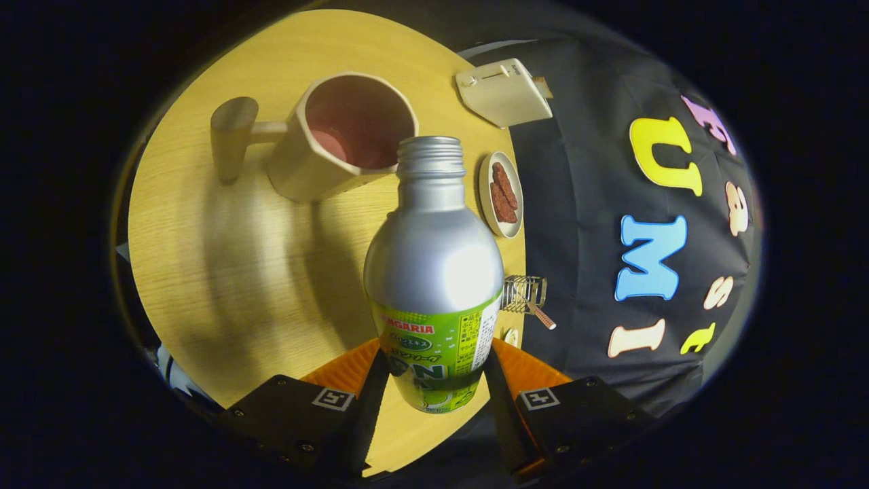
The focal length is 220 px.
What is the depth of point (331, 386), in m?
0.079
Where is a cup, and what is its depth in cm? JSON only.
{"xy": [343, 136], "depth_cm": 18.5}
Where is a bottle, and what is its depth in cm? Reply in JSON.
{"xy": [435, 271], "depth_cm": 7.6}
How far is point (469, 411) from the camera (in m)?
0.448
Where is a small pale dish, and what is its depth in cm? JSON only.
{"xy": [490, 204], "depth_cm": 40.1}
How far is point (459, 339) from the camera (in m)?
0.088
